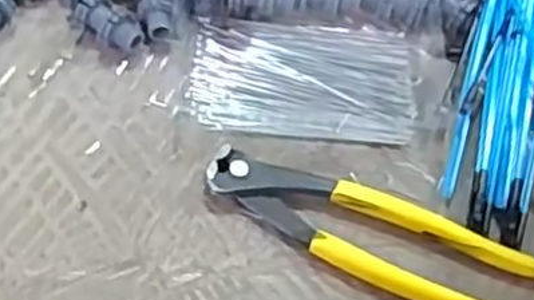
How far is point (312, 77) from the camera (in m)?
0.451
